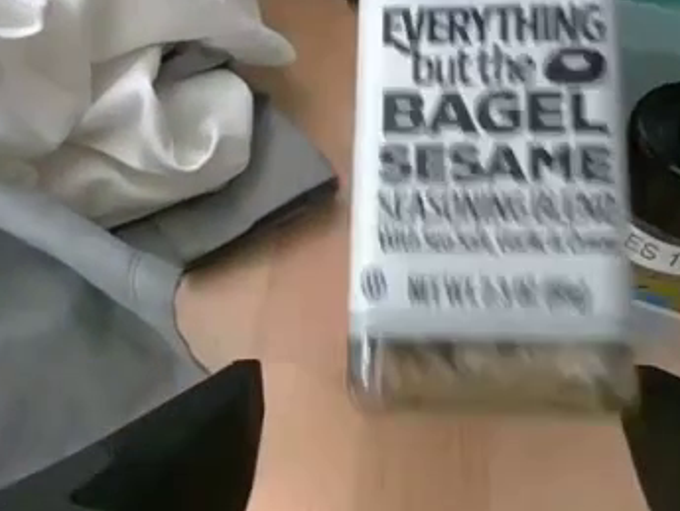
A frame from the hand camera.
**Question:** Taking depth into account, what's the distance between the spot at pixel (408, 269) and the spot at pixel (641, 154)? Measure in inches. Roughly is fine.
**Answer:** roughly 4 inches

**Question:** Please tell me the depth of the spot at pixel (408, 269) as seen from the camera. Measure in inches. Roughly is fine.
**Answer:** It's about 4 inches away.

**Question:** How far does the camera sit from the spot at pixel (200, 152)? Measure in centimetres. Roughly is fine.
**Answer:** About 27 centimetres from the camera.

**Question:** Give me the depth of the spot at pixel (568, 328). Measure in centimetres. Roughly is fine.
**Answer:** It's 9 centimetres away.

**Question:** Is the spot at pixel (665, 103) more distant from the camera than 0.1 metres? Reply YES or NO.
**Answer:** YES

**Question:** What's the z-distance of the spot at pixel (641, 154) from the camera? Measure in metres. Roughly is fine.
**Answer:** The depth is 0.17 metres.

